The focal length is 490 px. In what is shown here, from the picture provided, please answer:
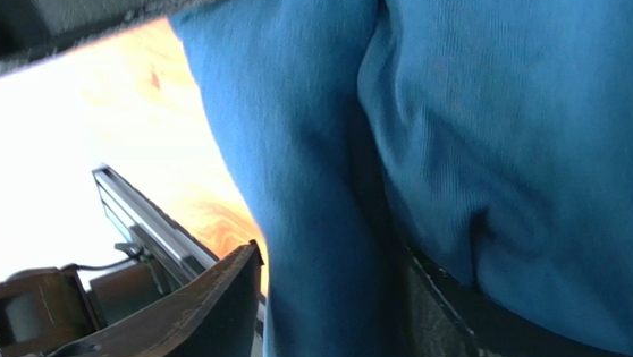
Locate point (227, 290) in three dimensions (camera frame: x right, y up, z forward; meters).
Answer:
(-0.019, -0.025, 0.107)

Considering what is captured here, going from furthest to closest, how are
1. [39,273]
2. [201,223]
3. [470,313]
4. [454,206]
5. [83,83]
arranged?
1. [83,83]
2. [39,273]
3. [201,223]
4. [454,206]
5. [470,313]

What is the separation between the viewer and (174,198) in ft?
1.246

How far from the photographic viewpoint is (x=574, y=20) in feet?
0.275

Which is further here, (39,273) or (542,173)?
(39,273)

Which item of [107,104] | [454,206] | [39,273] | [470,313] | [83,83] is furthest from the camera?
[83,83]

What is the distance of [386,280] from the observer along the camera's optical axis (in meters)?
0.130

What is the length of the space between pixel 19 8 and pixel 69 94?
0.617 m

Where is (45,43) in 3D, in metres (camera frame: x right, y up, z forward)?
(-0.063, 0.032, 0.117)

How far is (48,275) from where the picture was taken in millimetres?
407

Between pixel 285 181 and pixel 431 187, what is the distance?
0.115ft

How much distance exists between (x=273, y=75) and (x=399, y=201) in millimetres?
43

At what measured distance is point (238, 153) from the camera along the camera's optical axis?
5.00 inches

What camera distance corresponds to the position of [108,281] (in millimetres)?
434

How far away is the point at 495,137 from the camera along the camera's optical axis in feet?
0.329

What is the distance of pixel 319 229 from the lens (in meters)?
0.121

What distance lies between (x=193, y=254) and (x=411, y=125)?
33.4cm

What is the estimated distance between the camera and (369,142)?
124mm

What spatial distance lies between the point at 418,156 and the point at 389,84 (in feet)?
0.063

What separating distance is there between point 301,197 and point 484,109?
0.155ft

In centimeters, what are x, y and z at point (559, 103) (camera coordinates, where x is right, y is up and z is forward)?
(4.5, 1.4, 8.9)

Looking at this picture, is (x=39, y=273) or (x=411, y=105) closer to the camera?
(x=411, y=105)

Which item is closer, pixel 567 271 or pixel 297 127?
pixel 567 271
